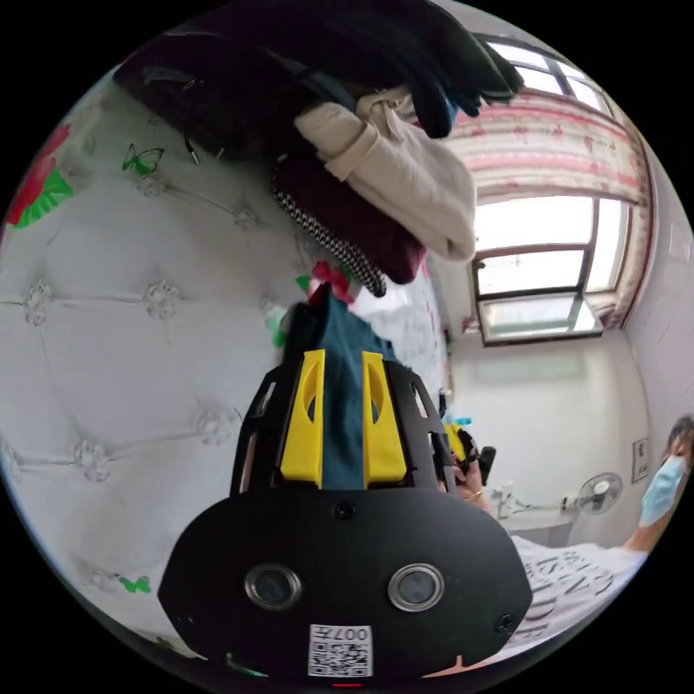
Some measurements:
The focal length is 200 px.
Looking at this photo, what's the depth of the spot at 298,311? about 25.6 centimeters
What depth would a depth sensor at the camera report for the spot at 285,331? about 24.2 centimeters
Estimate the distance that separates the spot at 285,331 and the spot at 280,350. about 2.4 centimeters
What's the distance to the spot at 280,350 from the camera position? about 23.8 centimeters
